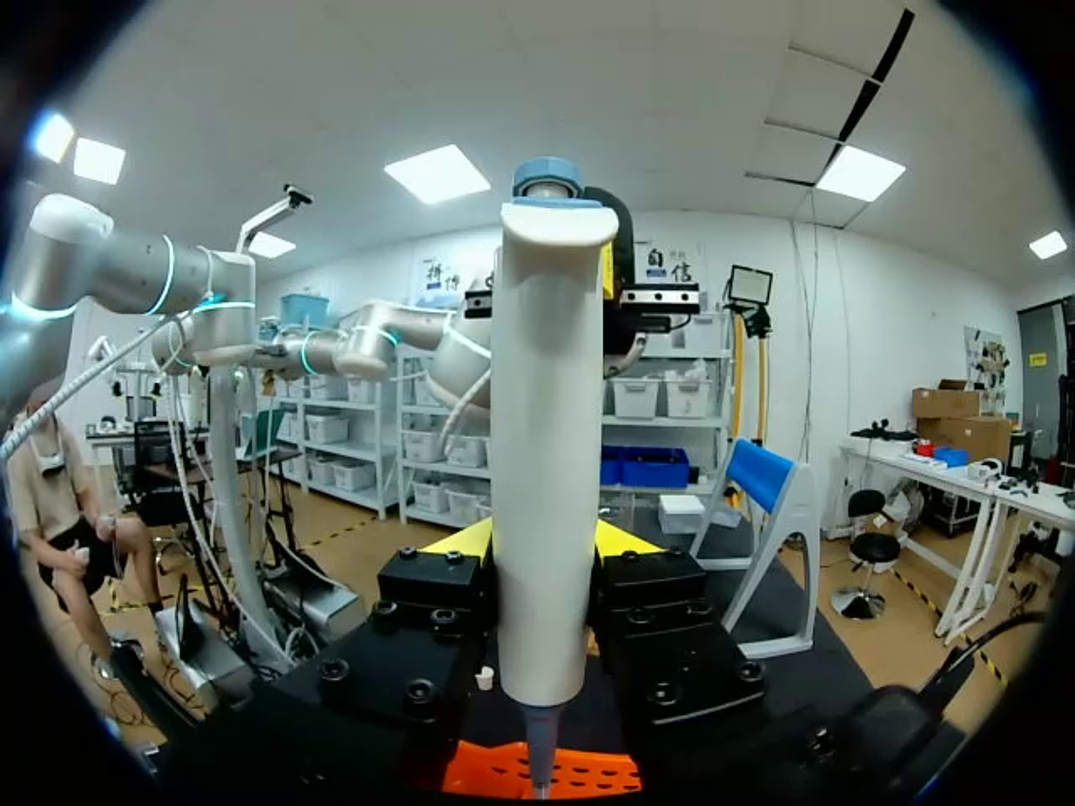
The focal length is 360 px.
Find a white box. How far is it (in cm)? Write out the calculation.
Position in the image: (635, 393)
Opposite edges: (613, 397), (655, 397)
Size in the image = 655 - 613 = 42 px
True size ≈ 25.1 cm
Depth = focal length · true size / size in the image = 360 · 25.1 / 42 = 215.1 cm
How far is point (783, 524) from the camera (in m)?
0.308
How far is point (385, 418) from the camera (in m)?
2.967
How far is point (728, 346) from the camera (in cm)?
198.5
